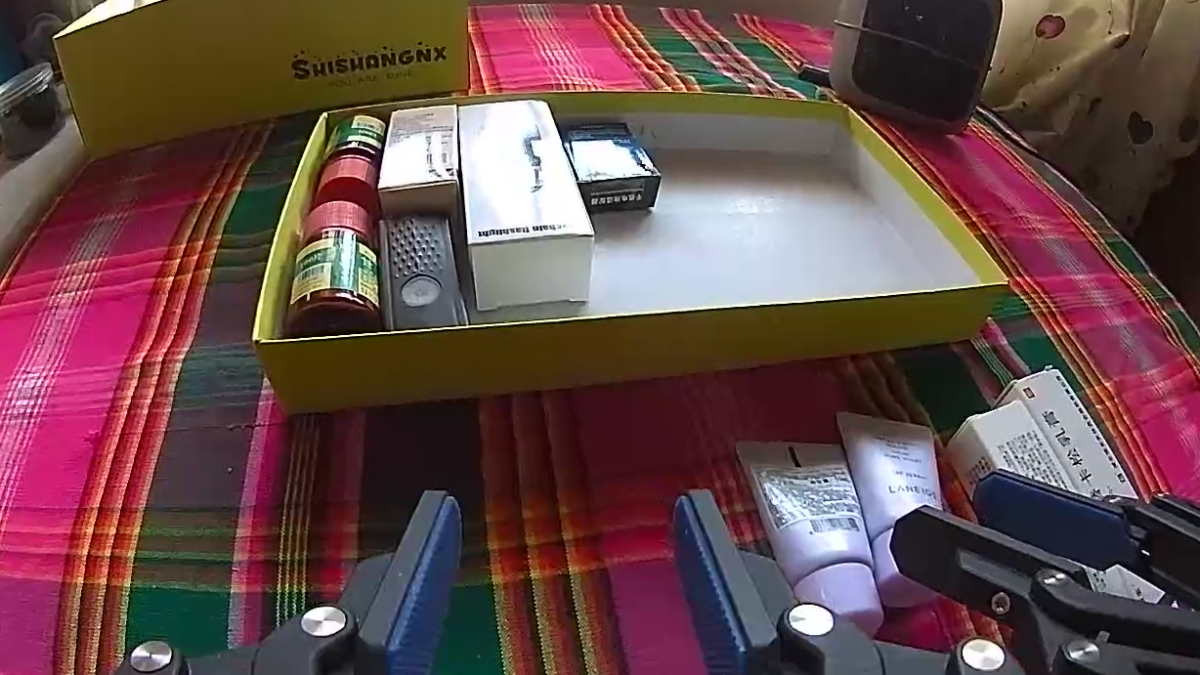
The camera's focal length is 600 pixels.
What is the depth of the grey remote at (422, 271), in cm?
19.5
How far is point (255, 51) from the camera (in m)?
0.285
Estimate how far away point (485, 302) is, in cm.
20.6
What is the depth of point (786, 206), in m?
0.271
